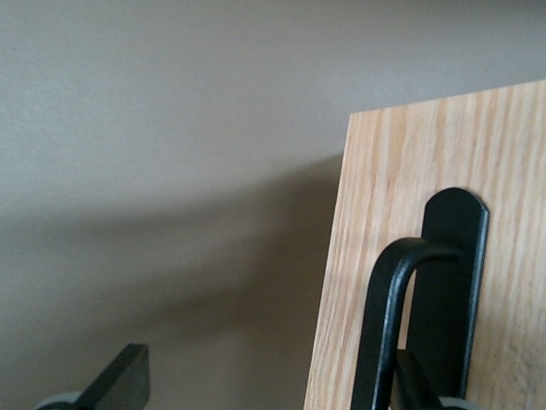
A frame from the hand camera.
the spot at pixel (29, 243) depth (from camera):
31.4 cm.
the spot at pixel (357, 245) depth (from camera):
21.9 cm.
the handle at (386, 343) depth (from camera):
13.8 cm.
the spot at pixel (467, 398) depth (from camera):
15.4 cm.
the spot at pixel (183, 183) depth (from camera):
36.3 cm.
